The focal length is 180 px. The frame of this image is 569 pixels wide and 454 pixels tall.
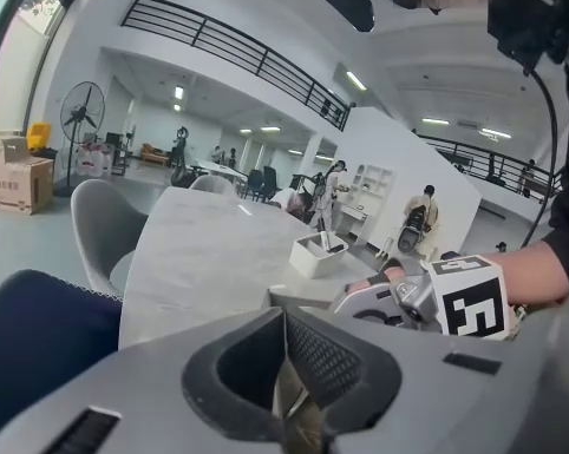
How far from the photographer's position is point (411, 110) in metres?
5.406

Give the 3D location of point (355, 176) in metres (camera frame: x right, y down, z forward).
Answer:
(1.786, -1.250, 4.158)

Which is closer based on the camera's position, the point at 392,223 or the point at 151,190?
the point at 151,190

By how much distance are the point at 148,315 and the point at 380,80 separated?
7.228 m

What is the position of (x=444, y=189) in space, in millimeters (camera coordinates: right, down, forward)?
(3147, -694, 2778)

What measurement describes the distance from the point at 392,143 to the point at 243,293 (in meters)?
4.531

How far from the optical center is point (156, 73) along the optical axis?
2606 mm

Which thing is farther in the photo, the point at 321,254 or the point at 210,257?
the point at 321,254

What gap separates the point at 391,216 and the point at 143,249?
4.213 meters

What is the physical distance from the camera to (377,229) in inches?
149.82

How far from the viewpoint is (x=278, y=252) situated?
49.9 cm

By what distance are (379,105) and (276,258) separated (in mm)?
7345

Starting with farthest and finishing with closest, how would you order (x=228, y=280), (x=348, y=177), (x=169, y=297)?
(x=348, y=177) → (x=228, y=280) → (x=169, y=297)

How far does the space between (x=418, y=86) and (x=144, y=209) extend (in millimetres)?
8132

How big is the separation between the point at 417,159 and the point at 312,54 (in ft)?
11.696

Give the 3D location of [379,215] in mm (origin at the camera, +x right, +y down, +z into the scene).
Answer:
(2156, -250, 3771)

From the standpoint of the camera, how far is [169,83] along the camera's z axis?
306.5 cm

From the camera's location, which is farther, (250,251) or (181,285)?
(250,251)

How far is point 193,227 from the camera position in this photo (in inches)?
17.83

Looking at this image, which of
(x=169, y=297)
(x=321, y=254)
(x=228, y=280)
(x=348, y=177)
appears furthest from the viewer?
(x=348, y=177)

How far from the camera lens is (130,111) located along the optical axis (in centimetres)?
414.8

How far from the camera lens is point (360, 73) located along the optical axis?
402.1cm

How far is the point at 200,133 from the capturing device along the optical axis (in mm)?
5638
